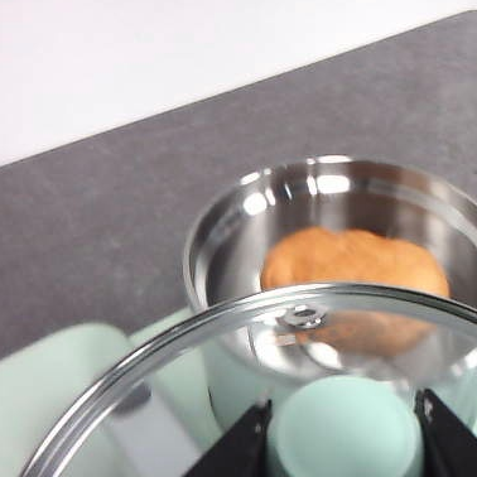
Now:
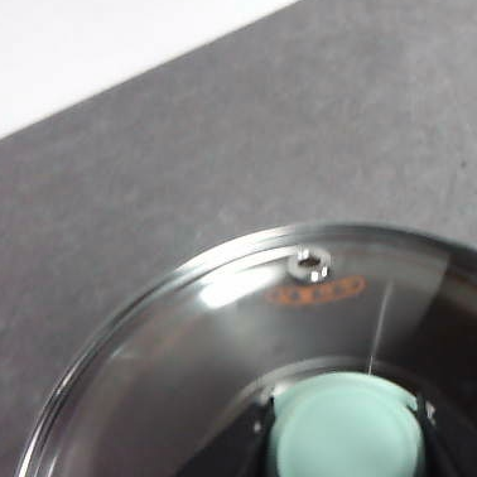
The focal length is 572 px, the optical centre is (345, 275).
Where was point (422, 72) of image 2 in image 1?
[452, 105]
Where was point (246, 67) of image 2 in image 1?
[312, 91]
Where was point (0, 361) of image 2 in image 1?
[117, 265]
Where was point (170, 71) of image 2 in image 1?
[254, 90]
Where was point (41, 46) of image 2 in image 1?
[163, 59]
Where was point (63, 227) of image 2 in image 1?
[166, 187]
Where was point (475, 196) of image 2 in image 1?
out of view
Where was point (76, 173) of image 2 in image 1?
[178, 153]
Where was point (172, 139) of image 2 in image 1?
[250, 136]
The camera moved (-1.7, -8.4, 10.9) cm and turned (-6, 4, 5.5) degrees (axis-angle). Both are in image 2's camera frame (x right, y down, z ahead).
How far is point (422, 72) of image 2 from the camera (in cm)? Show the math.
Match in image 1: (452, 105)
Lens distortion: small
Corrected for the turn = (452, 105) rotated by (6, -4, -5.5) degrees = (394, 32)
Parallax in y = 32 − 72 = -40 px
Pixels from centre = 32 − 275 = -243 px
Depth = (focal length × move down − pixels from centre × move ahead) / parallax = (572 × (-8.4) − (-243) × 10.9) / (-40) = (-4804.8 − (-2648.7)) / (-40) = -2156.1 / (-40) = 53.9 cm
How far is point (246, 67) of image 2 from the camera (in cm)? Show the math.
Match in image 1: (312, 91)
Lens distortion: small
Corrected for the turn = (312, 91) rotated by (6, -4, -5.5) degrees = (248, 27)
Parallax in y = 27 − 67 = -40 px
Pixels from centre = 27 − 275 = -248 px
Depth = (focal length × move down − pixels from centre × move ahead) / parallax = (572 × (-8.4) − (-248) × 10.9) / (-40) = (-4804.8 − (-2703.2)) / (-40) = -2101.6 / (-40) = 52.5 cm
